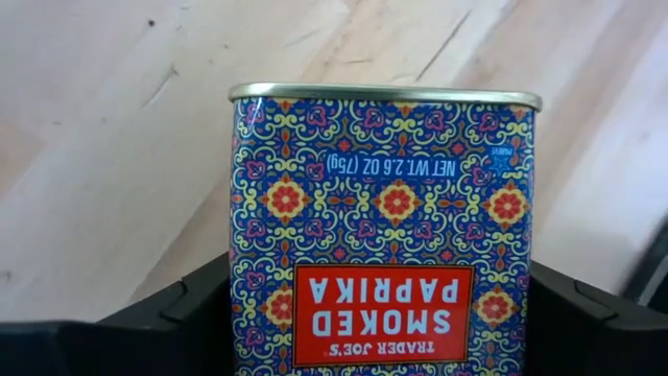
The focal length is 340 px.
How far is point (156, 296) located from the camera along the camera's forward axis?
0.07 meters

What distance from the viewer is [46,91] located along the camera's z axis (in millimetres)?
94

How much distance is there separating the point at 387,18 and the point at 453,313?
101 millimetres

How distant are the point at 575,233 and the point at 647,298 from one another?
4.5 cm

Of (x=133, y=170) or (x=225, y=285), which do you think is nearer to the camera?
(x=225, y=285)

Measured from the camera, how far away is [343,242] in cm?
6.7

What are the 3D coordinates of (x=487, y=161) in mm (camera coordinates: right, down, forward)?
(30, -6, 67)

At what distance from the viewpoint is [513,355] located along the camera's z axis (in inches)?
2.85

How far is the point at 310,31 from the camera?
0.11 metres

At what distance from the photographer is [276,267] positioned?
67 mm

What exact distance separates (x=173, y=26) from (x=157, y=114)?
2.7cm

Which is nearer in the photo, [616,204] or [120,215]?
[120,215]

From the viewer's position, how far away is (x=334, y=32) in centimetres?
11.6

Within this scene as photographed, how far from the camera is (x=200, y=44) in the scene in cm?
10.4

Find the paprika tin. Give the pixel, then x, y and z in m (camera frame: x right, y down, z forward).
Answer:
(381,224), at (0.009, 0.006, 0.067)

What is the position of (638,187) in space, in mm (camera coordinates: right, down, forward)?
(150, -2, 166)

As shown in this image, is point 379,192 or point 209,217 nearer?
point 379,192

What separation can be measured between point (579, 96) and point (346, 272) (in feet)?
0.48
